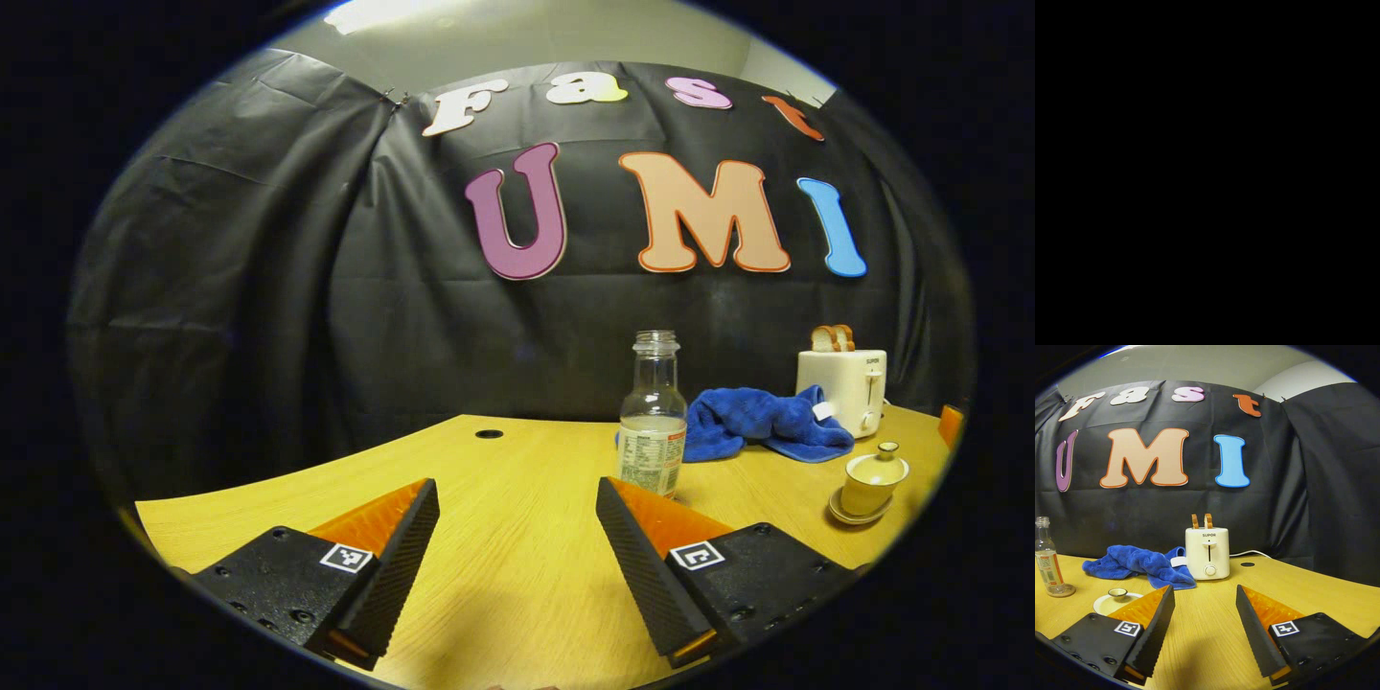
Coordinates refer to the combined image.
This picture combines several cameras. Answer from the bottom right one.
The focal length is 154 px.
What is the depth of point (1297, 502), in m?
0.674
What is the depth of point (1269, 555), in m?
0.725
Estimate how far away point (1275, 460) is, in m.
0.700
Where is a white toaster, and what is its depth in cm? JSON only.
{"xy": [1207, 552], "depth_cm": 43.5}
